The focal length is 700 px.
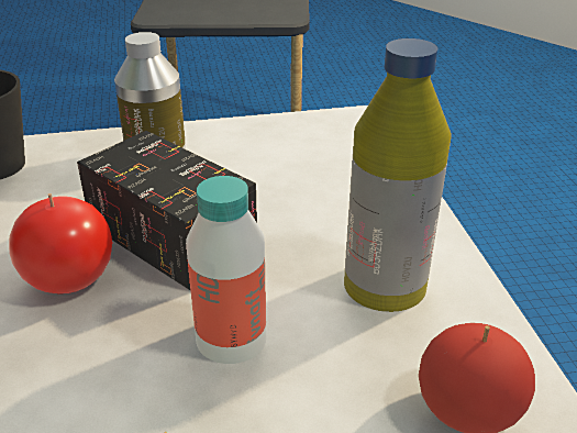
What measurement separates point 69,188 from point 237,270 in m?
0.285

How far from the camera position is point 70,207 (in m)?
0.486

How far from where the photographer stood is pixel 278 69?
263.4 cm

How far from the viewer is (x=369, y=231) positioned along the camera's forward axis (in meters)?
0.463

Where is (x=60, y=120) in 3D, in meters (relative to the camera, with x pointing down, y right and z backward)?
(-0.320, -0.756, -2.288)

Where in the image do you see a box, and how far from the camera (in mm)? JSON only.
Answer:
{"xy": [152, 197], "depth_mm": 502}

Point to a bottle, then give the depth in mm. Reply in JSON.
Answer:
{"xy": [397, 182], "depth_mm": 436}

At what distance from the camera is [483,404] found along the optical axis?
1.227ft

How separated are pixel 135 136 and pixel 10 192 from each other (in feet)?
0.463

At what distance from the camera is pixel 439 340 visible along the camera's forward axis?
1.316 ft

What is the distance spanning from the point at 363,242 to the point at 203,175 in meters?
0.136

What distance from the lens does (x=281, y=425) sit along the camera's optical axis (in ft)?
1.348

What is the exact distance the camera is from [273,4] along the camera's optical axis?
1803 mm

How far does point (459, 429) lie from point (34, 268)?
0.294m

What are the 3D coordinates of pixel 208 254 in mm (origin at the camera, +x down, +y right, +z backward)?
(22, -47, -406)

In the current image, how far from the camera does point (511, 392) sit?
37.5cm
